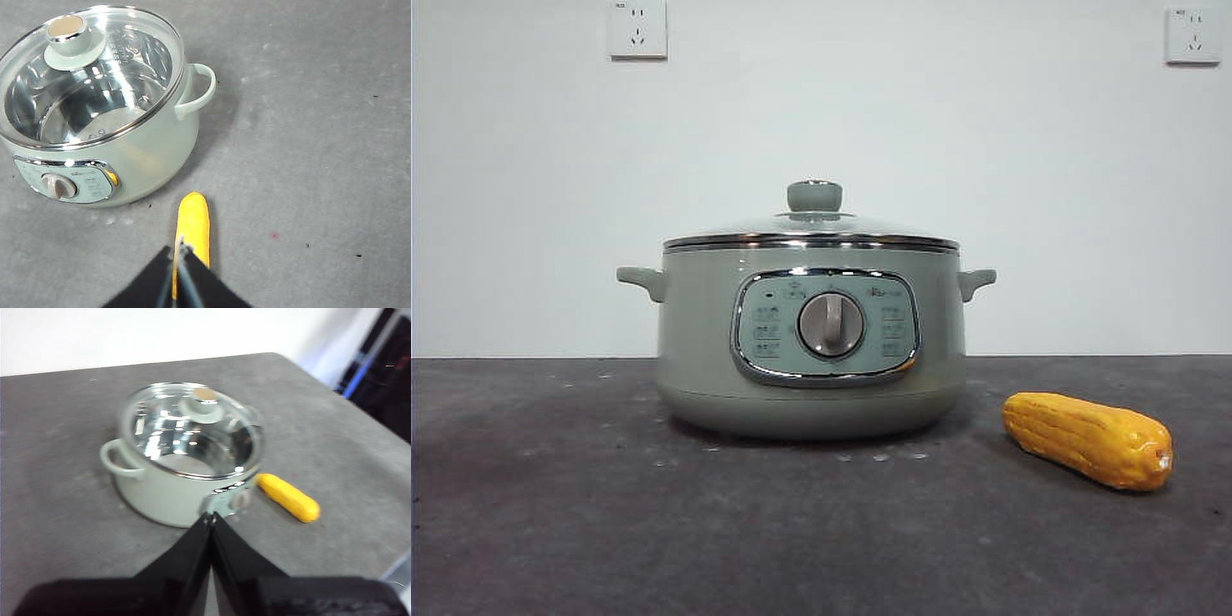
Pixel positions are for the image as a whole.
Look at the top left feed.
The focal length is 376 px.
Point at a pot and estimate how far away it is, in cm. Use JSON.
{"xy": [149, 160], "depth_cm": 41.8}
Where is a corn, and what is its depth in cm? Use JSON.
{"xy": [194, 223], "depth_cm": 41.8}
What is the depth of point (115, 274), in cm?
43.7
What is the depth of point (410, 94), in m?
0.517
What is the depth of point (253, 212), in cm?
45.4
